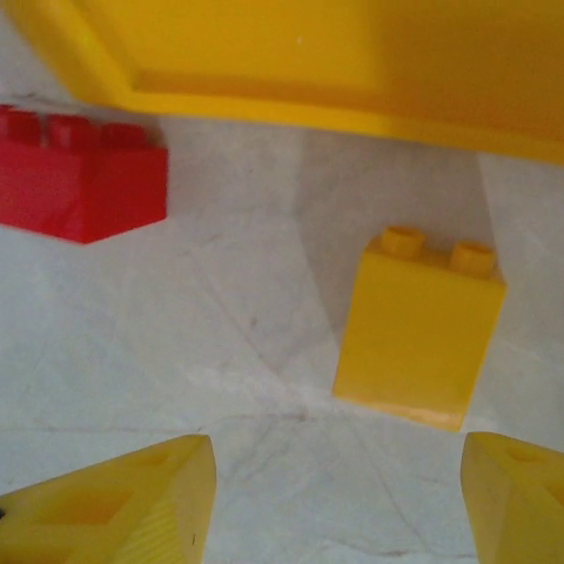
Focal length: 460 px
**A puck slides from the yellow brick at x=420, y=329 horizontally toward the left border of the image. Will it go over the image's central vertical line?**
Yes.

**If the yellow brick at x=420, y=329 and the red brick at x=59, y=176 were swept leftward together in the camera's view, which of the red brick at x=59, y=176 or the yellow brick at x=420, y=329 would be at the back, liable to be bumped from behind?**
The yellow brick.

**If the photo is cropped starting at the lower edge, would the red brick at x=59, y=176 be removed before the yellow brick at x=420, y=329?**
No.

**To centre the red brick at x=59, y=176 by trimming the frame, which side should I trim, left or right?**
Right.

